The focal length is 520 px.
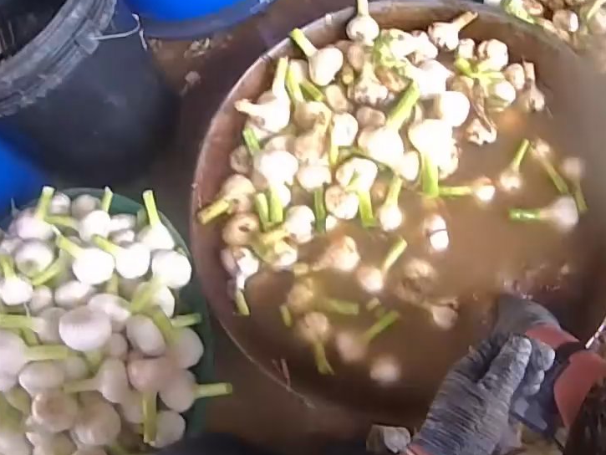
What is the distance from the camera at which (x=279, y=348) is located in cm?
67.7

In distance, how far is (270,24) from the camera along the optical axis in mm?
1076

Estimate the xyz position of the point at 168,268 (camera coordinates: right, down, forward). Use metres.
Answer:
(-0.181, 0.059, 0.682)

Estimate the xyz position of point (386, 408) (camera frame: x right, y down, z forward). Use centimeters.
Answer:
(11.4, 24.0, 64.3)

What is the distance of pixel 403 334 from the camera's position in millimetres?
653

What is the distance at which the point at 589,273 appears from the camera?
0.640m

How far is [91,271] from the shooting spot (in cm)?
65.0

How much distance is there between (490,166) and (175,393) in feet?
1.778

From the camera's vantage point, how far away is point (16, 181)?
815 mm

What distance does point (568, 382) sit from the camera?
44.7 cm

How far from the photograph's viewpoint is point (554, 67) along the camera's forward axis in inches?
27.90

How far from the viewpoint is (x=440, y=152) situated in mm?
701

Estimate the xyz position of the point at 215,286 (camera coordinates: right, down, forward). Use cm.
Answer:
(-11.5, 7.9, 67.6)
